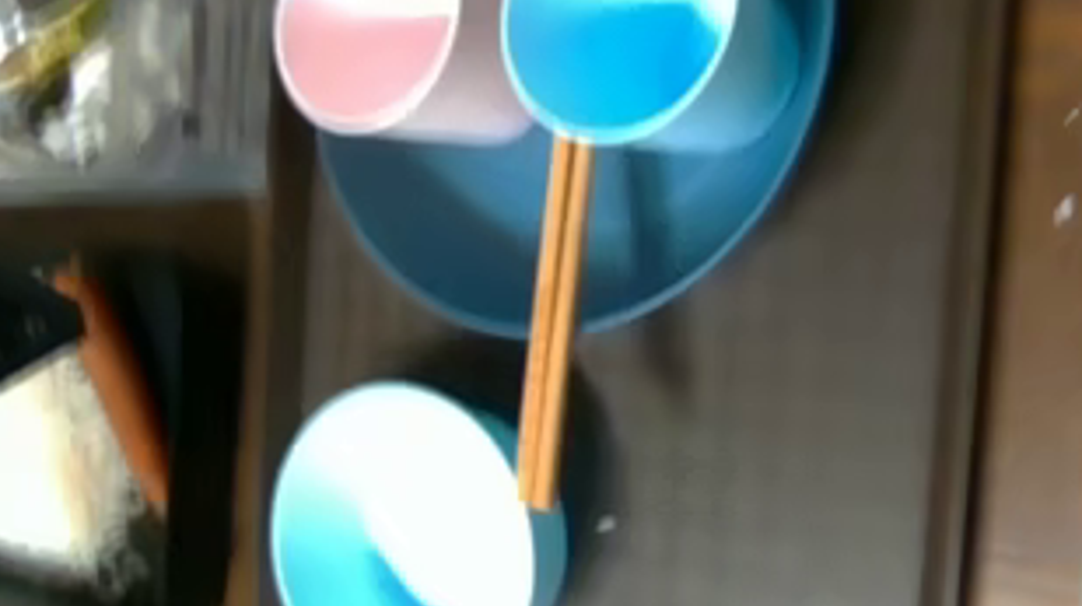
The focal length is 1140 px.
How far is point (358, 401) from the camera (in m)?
0.418
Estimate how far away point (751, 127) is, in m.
0.352
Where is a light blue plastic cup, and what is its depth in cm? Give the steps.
Position in the image: (649, 33)
Edges: (505, 7), (779, 7)
Span in the image = 779 − 505 = 274 px
Actual span ≈ 8.1 cm
Distance = focal length × actual span / span in the image = 1140 × 8.1 / 274 = 33.7 cm
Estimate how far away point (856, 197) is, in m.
0.381
